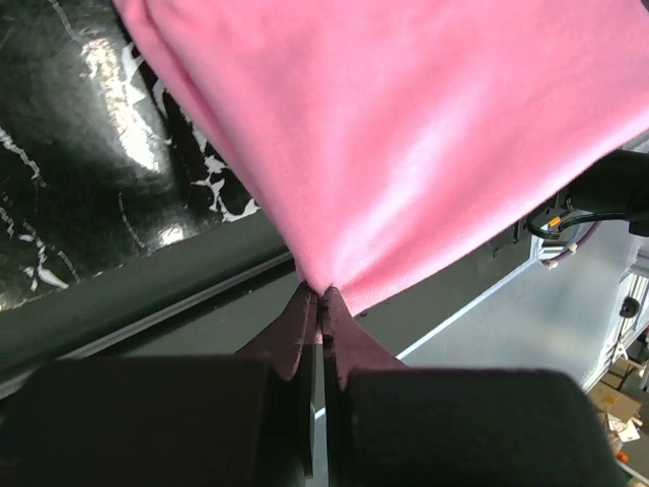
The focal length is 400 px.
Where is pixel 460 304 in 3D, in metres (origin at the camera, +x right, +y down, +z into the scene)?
(0.122, 0.052, 0.358)

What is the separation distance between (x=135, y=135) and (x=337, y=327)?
0.121 meters

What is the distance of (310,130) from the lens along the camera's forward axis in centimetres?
14.3

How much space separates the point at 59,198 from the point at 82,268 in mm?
31

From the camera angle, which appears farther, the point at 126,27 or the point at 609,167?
the point at 609,167

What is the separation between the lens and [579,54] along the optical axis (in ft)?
0.599

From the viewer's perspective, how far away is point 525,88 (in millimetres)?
178

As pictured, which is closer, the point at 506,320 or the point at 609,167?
the point at 609,167

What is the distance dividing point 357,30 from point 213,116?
70mm

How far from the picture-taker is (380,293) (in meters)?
0.151

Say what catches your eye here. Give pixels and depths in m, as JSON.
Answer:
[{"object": "pinched cloth", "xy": [406, 122], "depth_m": 0.156}]

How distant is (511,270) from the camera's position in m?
0.396

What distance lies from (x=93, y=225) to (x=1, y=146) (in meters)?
0.041

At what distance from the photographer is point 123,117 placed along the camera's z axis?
0.157 m

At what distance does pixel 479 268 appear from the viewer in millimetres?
356

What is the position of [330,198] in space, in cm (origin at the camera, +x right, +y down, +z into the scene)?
(0.1, -1.7, 13.8)

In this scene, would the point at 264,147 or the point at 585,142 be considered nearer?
the point at 264,147

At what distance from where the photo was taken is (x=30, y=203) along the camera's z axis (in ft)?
0.487
